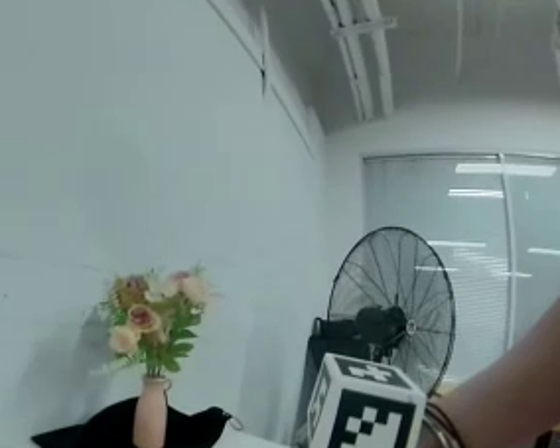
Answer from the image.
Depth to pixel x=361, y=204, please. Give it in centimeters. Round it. 268 centimeters
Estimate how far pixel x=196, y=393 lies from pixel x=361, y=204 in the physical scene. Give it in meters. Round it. 2.23 meters
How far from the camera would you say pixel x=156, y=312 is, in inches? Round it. 14 inches
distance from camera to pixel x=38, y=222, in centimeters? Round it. 38 centimeters
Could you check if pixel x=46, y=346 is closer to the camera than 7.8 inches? no
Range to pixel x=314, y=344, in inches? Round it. 81 inches
